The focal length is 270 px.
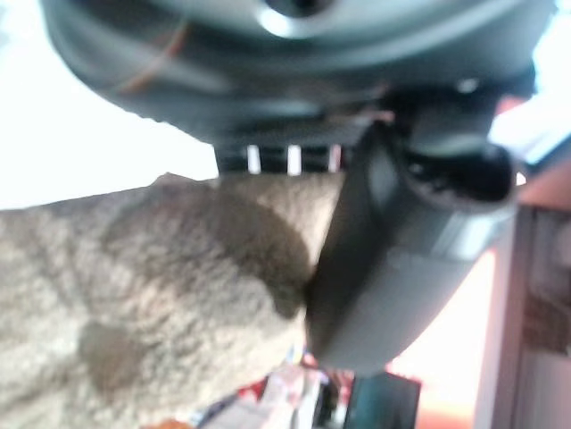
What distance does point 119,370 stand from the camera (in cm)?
8.2

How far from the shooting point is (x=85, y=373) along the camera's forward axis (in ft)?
0.27

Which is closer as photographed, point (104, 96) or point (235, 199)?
point (104, 96)

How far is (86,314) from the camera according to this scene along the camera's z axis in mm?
84

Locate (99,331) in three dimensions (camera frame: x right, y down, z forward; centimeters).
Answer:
(-6.3, 3.3, 8.5)

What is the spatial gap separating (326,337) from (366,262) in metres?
0.03

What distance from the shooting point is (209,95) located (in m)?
0.06

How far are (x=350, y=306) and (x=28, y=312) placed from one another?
0.307 ft

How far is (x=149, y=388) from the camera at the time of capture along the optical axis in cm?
7.9

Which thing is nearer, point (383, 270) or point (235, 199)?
point (383, 270)

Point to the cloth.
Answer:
[160,296]

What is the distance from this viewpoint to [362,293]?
0.215 feet

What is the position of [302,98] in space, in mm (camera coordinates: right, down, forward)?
(1, -31, 66)

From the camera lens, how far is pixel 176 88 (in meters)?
0.06

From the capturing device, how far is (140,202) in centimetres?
8.8

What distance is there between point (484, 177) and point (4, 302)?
0.13m

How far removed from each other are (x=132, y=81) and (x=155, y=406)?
87mm
